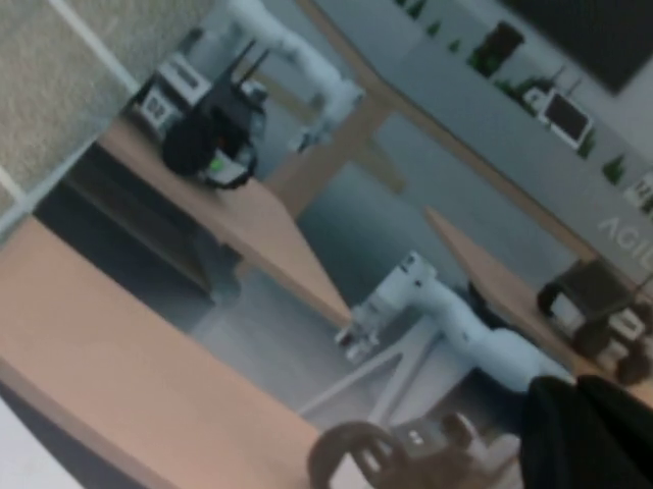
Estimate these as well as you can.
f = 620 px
**Question:** I'm checking: pixel 640,421 further than 15 centimetres from the camera?
**Answer:** Nope.

**Question:** Let me know the depth of pixel 549,442. Use a full sentence.
**Answer:** Pixel 549,442 appears at a camera distance of 10.0 centimetres.

**Question:** How far into the scene is pixel 652,292, counting from the camera? Use a full sentence.
**Answer:** Judging by eye, pixel 652,292 is 14.3 centimetres from the camera.

**Question:** In this image, is pixel 648,444 over 23 centimetres away from the camera?
**Answer:** Nope.

**Question:** Do you think pixel 649,288 or pixel 623,412 is closer to the camera? Use a full sentence.
**Answer:** Of pixel 649,288 and pixel 623,412, the lower depth value goes to pixel 623,412.

